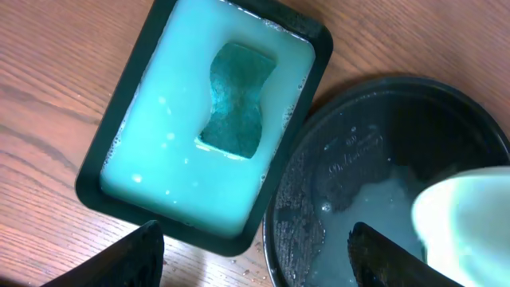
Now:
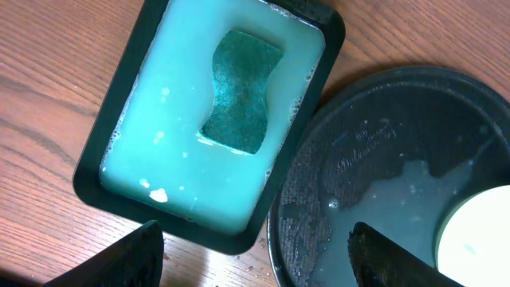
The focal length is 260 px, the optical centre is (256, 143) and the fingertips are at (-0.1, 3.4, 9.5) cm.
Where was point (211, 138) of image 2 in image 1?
[209, 143]
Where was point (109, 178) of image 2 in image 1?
[109, 183]
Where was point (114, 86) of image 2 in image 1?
[116, 95]
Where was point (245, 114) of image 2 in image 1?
[241, 121]
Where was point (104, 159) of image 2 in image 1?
[105, 165]
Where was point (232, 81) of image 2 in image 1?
[228, 90]
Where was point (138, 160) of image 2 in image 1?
[138, 166]
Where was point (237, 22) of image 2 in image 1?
[232, 36]
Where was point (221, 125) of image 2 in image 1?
[219, 131]
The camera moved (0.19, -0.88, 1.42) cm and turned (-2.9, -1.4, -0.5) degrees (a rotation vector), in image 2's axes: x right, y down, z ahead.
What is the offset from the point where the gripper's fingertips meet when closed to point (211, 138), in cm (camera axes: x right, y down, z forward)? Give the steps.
Same point in image 1: (209, 143)
Lens distortion: small
Without the rotation = (209, 143) rotated by (2.9, 1.4, 0.5) degrees = (216, 129)
Disparity in y = 129 - 138 = -9 px, too small to triangulate
Estimated depth ≈ 26.2 cm
Right of the camera = (x - centre x) · depth / focal length = (211 - 256) · 26.2 / 260 = -4.5 cm
Down from the camera = (y - centre y) · depth / focal length = (138 - 143) · 26.2 / 260 = -0.5 cm
From the fingertips = (right, down, depth) - fingertips = (-4.5, -0.5, 26.2) - (-0.1, 3.4, 9.5) = (-4.4, -3.9, 16.7) cm
Between the fingers? no
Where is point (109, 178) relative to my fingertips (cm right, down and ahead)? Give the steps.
Same point in image 1: (109, 183)
Lens distortion: small
Without the rotation = (109, 183) rotated by (2.9, 1.4, 0.5) degrees = (118, 168)
Disparity in y = 168 - 178 = -10 px
Pixels from centre = 168 - 143 = 25 px
Depth = (focal length · move down - pixels from centre · move ahead) / disparity = (260 · (-0.88) - 25 · 1.42) / (-10) = (-228.8 - 35.5) / (-10) = -264.3 / (-10) = 26.4 cm
Right of the camera ≈ -15.1 cm
Down from the camera ≈ 3.5 cm
From the fingertips = (right, down, depth) - fingertips = (-15.1, 3.5, 26.4) - (-0.1, 3.4, 9.5) = (-15.0, 0.1, 16.9) cm
Between the fingers? no
